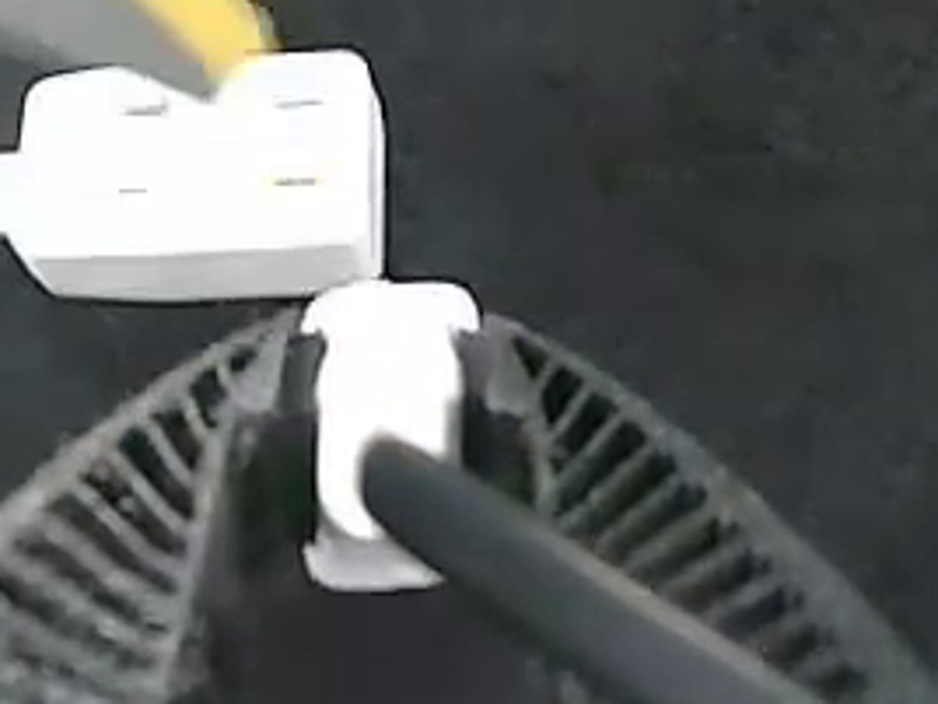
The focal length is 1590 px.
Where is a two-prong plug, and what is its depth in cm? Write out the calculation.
Position in the image: (386, 376)
Edges: (316, 436), (460, 436)
Apparent size = 460 - 316 = 144 px
Physical size ≈ 1.1 cm
Distance from the camera = focal length · physical size / apparent size = 1590 · 1.1 / 144 = 12.1 cm
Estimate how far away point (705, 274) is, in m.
0.220
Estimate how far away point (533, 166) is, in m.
0.228
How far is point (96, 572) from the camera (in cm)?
10.0
